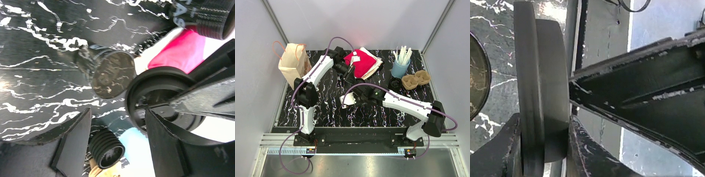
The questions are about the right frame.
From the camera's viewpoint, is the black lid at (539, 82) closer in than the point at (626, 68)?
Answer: Yep.
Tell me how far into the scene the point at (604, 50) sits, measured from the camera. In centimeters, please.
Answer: 51.4 cm.
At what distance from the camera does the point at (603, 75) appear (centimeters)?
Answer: It's about 16.6 cm away.
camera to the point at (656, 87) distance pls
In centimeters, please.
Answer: Depth: 16.3 cm.
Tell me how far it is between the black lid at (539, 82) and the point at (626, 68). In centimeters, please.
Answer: ~6.7 cm
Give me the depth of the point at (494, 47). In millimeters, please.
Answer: About 350 mm from the camera.
